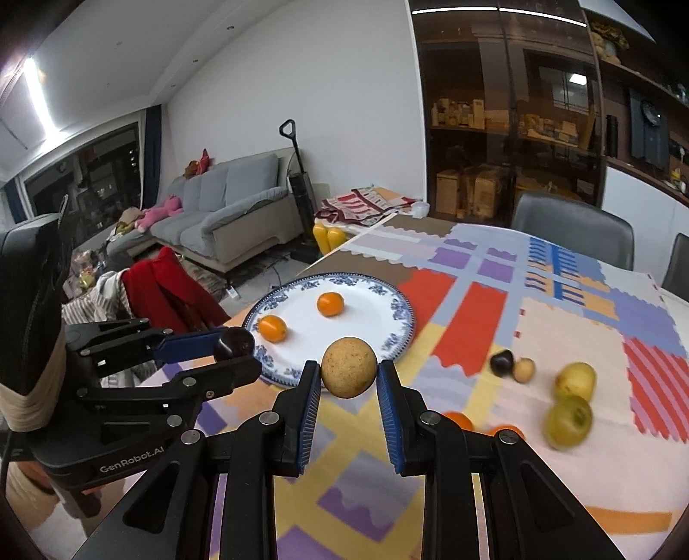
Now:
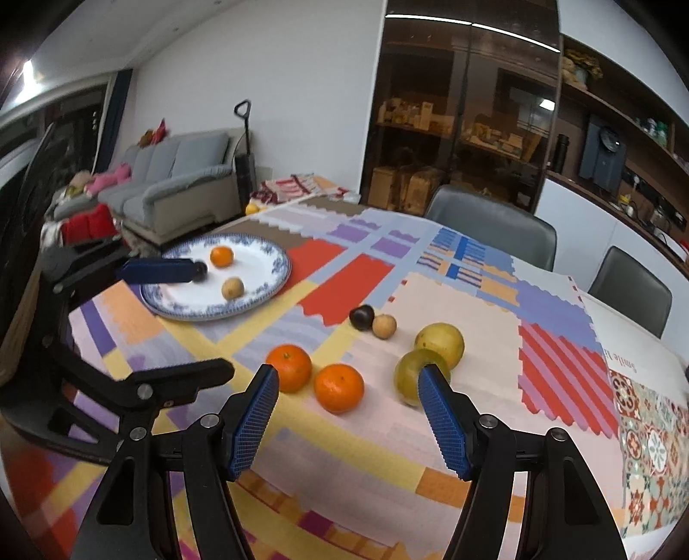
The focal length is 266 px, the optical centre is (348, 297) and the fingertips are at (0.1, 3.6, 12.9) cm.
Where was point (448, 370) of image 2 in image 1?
[589, 411]
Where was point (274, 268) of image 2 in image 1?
[395, 313]
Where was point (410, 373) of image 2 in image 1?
[565, 423]
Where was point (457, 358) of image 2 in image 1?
[591, 395]
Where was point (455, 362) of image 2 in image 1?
[591, 400]
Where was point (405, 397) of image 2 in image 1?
[555, 443]
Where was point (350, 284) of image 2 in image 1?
[475, 323]
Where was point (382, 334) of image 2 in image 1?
[523, 379]
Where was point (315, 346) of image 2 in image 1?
[463, 402]
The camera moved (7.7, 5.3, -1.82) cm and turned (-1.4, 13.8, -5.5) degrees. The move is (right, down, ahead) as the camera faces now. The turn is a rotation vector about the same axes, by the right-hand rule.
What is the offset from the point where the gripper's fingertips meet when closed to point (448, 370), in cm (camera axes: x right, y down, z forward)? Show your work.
In image 1: (589, 411)
Lens distortion: too large to triangulate
Depth ≈ 20.3 cm
Right of the camera ≈ 8.2 cm
Down from the camera ≈ 6.0 cm
Offset = (right, down, depth) − fingertips = (8.2, 6.0, 20.3) − (0.1, 3.6, 12.9) = (8.1, 2.4, 7.4) cm
If I closed now, would that point be between the fingertips? no
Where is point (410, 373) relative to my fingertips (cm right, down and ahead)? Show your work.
In image 1: (565, 423)
Lens distortion: too large to triangulate
Depth ≈ 20.0 cm
Right of the camera ≈ 4.8 cm
Down from the camera ≈ 6.0 cm
Offset = (right, down, depth) − fingertips = (4.8, 6.0, 20.0) − (0.1, 3.6, 12.9) = (4.7, 2.4, 7.1) cm
If I closed now, would that point be between the fingertips? no
